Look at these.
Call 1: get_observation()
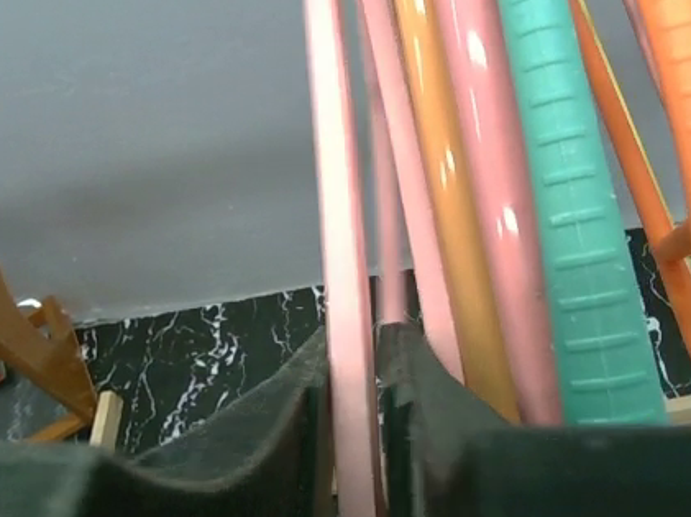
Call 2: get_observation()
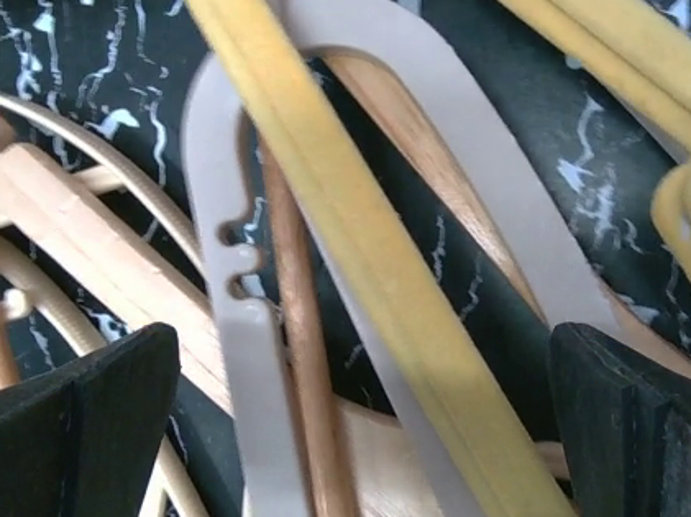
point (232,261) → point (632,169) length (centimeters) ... 11.1
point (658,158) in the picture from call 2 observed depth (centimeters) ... 16.8
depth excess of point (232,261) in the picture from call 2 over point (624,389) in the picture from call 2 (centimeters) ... 7.0
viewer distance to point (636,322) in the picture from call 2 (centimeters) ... 15.0
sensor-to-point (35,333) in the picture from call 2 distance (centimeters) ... 25.0
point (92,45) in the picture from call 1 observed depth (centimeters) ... 53.7
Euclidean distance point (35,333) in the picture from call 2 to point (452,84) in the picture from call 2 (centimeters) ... 18.4
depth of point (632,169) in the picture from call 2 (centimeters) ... 17.0
